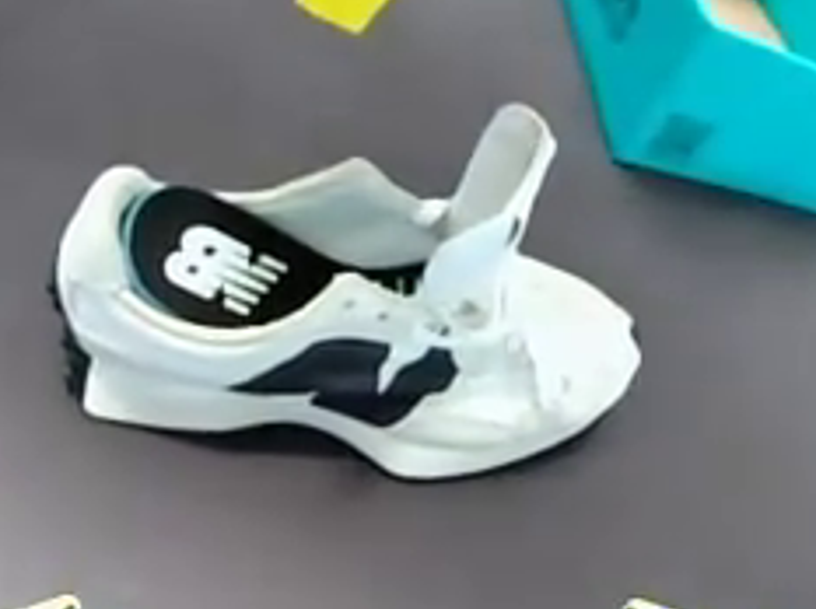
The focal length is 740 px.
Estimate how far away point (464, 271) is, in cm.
26.8
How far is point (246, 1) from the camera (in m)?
0.51
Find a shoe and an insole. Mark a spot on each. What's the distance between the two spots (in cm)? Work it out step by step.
Shoe: pixel (341, 306), depth ≈ 28.2 cm
Insole: pixel (208, 257), depth ≈ 30.3 cm
Offset across the image ≈ 6.0 cm
Depth offset = 30.3 − 28.2 = 2.1 cm
Distance = √(offset across the image² + depth offset²) = √(6.0² + 2.1²) = 6.4 cm
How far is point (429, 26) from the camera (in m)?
0.54
